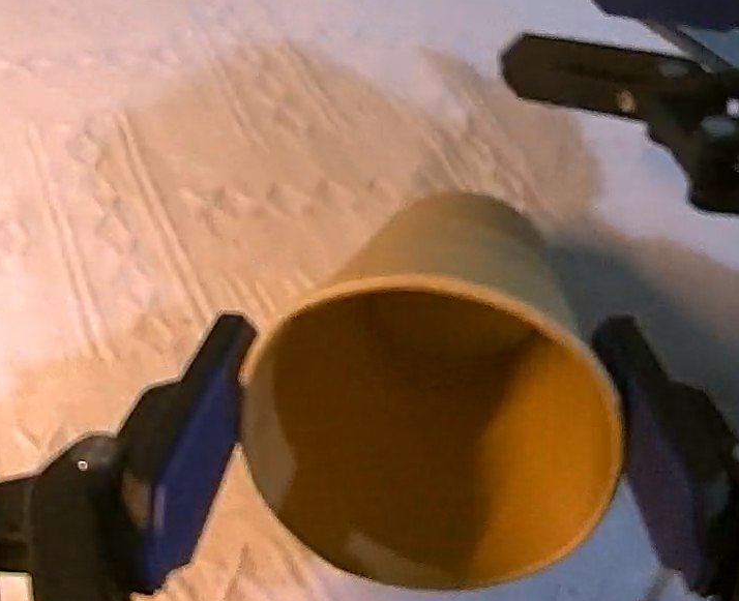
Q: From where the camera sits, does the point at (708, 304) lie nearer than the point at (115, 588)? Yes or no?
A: No.
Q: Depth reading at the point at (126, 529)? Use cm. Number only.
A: 7.6
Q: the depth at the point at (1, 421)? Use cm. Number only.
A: 14.7
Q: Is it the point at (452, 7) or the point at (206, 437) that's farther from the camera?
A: point at (452, 7)
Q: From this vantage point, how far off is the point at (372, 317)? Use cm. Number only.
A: 15.4
